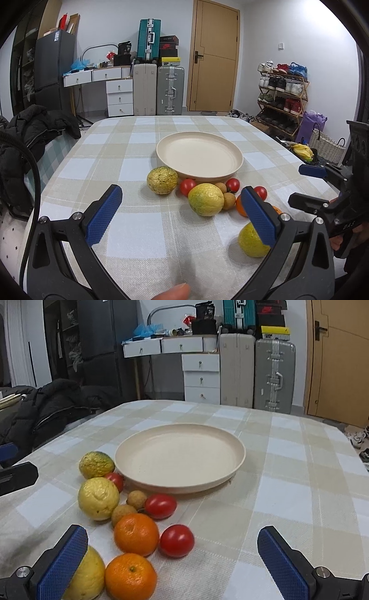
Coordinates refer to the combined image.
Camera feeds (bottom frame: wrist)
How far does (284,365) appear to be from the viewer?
2.177 metres

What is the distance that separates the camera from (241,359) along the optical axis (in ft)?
7.642

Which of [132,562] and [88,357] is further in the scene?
[88,357]

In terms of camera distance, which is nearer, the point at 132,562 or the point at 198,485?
the point at 132,562

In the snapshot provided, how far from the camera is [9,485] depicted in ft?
0.375

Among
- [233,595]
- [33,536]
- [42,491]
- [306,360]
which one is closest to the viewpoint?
[233,595]

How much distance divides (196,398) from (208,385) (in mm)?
260

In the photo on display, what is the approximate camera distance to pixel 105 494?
214 millimetres

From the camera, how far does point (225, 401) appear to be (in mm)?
2655

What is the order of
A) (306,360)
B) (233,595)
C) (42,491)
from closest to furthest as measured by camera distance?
(233,595) < (42,491) < (306,360)

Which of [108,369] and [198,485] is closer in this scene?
[198,485]

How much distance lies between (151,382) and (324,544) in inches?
129.72

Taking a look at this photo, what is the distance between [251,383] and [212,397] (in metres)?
0.568

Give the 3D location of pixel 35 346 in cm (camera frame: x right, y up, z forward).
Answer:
(-263.6, 199.6, 266.0)

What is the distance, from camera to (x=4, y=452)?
17.5 cm

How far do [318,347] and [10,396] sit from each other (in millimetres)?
3627

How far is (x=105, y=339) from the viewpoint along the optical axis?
89.40 inches

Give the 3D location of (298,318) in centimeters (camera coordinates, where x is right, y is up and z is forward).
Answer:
(164.8, 194.0, 220.3)

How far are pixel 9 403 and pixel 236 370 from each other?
2.420 meters

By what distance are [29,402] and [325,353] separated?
3.423 m

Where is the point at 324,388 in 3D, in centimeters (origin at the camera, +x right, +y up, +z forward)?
(213.2, 98.6, 251.4)

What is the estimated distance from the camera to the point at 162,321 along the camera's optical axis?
2696 mm

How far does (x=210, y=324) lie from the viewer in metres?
2.365
